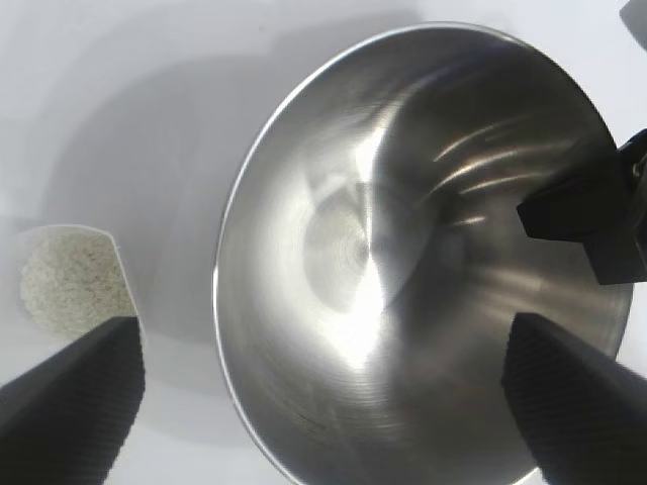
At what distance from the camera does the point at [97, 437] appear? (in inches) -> 4.0
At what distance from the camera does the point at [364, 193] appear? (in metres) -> 0.304
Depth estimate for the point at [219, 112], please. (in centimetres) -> 29.3
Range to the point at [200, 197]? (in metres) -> 0.296
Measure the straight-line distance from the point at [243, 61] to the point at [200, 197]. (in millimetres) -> 80
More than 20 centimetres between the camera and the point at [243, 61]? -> Yep.
